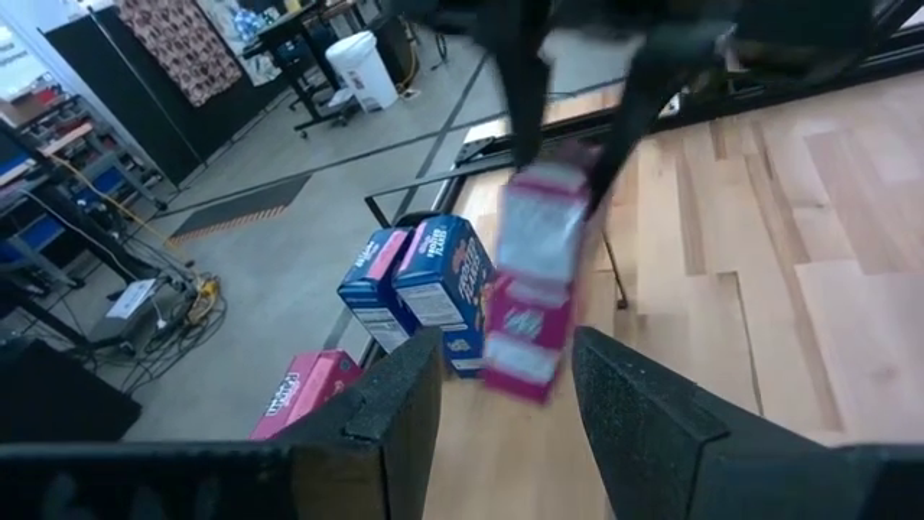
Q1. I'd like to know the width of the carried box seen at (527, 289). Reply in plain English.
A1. The carried box seen at (527, 289) is roughly 0.03m across.

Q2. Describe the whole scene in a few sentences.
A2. A black gripper reaches over a light wooden surface, where two blue boxes stand side by side near the edge and a pink box sits further to the left. A blurry pink and white box is held by another dark gripper in the middle of the view. Behind them is a grey floor with shelves, tangled cables, a white bucket and a dark mat with a striped edge.

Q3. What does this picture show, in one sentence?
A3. It shows small blue and pink boxes around the edge of a wooden work surface, with black grippers in view and a cluttered workshop-like room behind.

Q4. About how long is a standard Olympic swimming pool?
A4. A standard Olympic swimming pool is 50 metres long.

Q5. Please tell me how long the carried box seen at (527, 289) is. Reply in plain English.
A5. End to end, the carried box seen at (527, 289) spans about 0.10m.

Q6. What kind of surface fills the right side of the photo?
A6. It is a light wooden surface made of joined strips.

